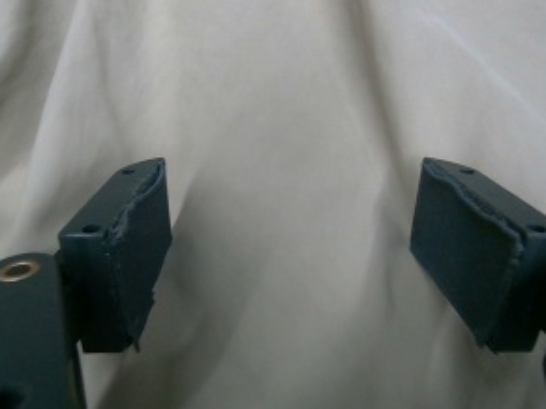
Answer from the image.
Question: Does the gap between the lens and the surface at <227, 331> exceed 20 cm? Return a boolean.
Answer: false

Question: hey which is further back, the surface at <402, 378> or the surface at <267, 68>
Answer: surface at <267, 68>

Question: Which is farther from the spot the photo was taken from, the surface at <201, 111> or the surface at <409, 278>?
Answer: surface at <201, 111>

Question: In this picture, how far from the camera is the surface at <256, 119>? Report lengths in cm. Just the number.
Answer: 13.8

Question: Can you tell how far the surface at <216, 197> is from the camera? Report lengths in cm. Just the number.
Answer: 12.9

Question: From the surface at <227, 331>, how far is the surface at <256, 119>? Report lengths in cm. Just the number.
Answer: 6.9

